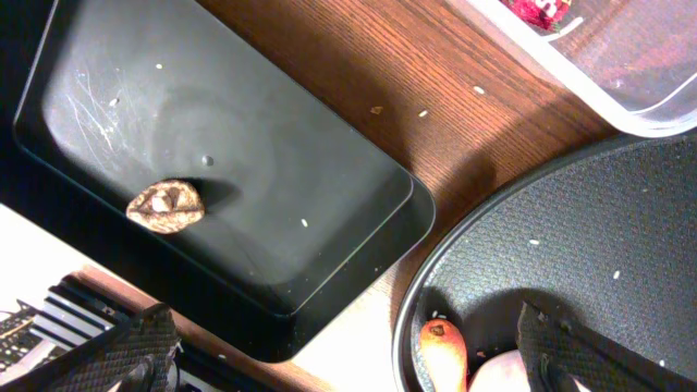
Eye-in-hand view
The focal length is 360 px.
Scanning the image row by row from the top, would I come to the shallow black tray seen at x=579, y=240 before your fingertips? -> yes
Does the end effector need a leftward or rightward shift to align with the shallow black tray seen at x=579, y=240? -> right
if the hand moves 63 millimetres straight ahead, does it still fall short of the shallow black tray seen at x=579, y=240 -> yes
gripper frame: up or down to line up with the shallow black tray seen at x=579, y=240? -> down
